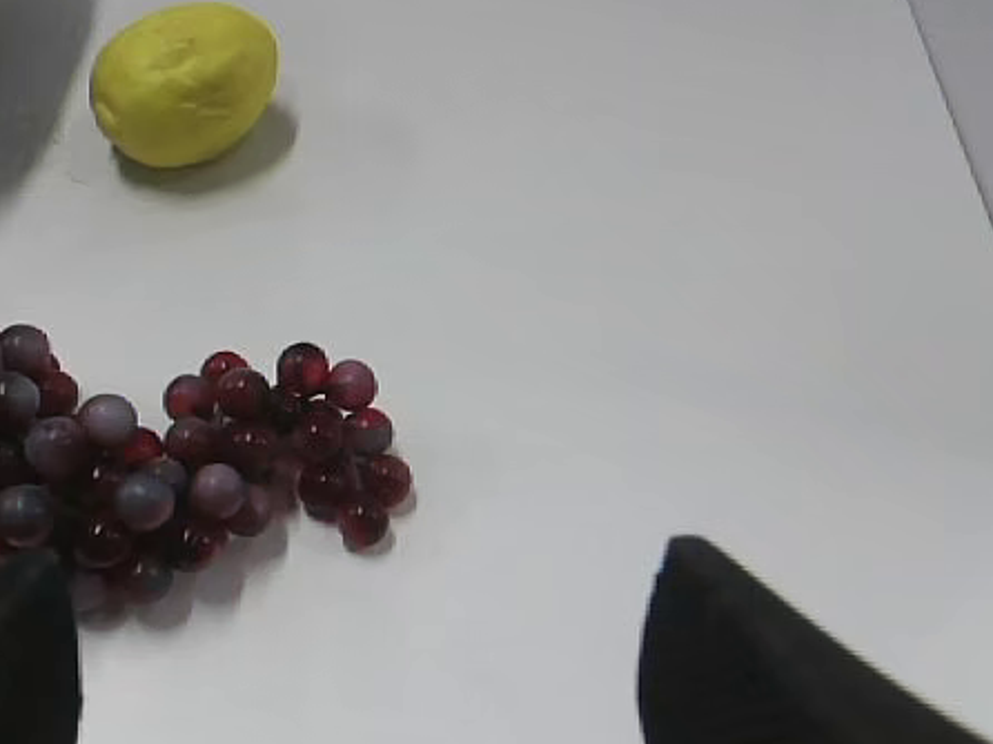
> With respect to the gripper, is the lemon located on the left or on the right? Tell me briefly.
Easy: left.
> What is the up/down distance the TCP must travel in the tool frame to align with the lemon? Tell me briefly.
I'd say 1.1 cm up.
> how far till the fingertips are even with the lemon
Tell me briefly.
35.4 cm ahead.
